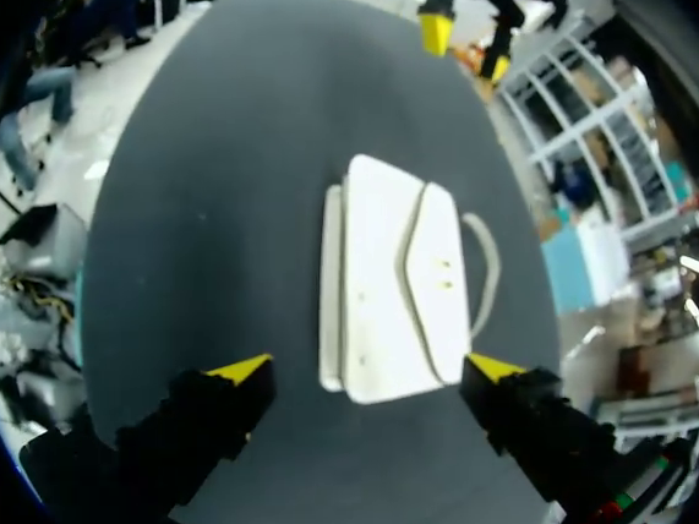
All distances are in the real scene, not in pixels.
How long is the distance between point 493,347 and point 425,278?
0.188m

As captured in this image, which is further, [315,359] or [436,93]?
[436,93]

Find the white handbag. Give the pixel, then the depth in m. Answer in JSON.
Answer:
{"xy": [397, 280], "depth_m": 0.201}

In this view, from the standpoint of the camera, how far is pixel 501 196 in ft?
1.330

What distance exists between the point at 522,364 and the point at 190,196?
48.2 cm

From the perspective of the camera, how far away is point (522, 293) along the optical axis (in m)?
0.354

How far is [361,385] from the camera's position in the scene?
163 millimetres

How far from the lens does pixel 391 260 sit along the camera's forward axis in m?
0.204

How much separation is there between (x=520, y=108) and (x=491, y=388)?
4061mm

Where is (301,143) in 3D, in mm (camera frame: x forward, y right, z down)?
(275, -57, -136)

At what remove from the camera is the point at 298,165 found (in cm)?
26.5

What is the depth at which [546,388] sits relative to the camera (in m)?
0.057

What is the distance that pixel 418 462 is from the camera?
0.707ft

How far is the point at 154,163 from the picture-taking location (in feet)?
0.668

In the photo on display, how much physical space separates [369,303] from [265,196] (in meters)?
0.146

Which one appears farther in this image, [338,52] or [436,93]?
[436,93]

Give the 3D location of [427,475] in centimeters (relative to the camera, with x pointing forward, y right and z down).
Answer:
(21.3, 8.4, 24.5)

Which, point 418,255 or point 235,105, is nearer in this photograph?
point 418,255
